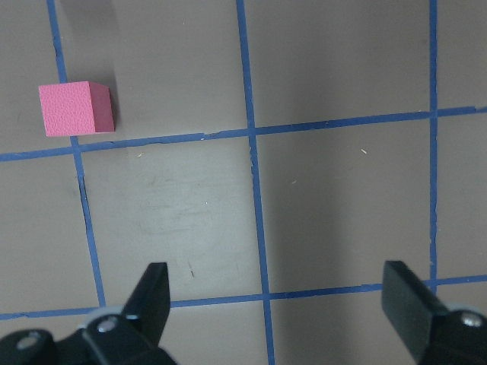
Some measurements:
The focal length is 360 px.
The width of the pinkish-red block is three inches.
